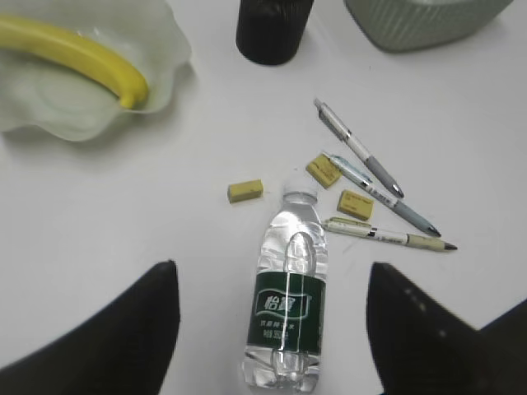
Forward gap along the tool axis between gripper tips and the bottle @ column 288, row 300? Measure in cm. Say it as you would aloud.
sixteen centimetres
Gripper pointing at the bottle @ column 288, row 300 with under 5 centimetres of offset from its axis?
no
